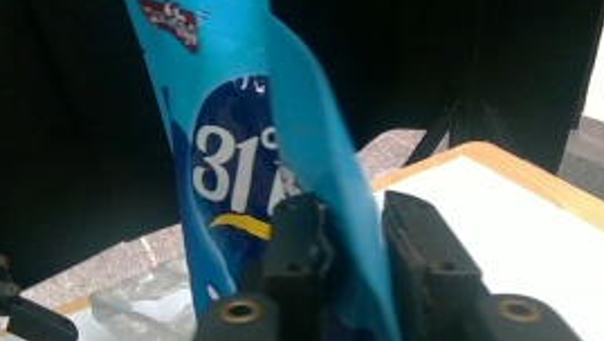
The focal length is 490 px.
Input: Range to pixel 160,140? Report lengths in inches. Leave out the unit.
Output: 46.0
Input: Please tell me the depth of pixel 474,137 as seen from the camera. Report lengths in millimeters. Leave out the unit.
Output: 1421
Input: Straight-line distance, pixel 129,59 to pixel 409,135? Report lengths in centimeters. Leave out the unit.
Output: 91.7
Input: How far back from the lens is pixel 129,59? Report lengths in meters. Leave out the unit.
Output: 1.061
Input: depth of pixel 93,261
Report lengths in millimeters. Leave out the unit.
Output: 1240
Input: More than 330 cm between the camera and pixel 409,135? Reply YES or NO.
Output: NO
